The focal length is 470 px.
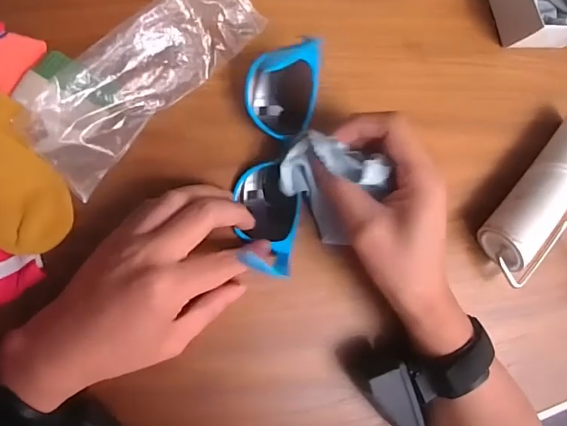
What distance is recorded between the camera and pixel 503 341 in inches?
13.93

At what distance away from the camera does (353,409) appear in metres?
0.33

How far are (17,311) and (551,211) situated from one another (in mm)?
401

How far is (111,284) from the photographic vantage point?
0.781 ft

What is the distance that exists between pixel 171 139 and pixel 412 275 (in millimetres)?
178

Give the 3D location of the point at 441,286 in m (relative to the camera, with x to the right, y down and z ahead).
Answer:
(0.100, 0.048, 0.283)

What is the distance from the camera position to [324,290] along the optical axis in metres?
0.33

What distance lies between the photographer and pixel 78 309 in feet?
0.78

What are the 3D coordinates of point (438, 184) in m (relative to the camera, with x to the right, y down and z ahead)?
(0.093, -0.016, 0.269)

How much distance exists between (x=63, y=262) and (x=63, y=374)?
81 mm

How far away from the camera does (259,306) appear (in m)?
0.32

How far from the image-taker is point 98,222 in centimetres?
29.2

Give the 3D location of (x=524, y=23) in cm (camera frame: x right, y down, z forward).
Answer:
(20.8, -15.2, 33.2)

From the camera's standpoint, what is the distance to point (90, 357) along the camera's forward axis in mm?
235

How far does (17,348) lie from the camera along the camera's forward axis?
0.23 metres
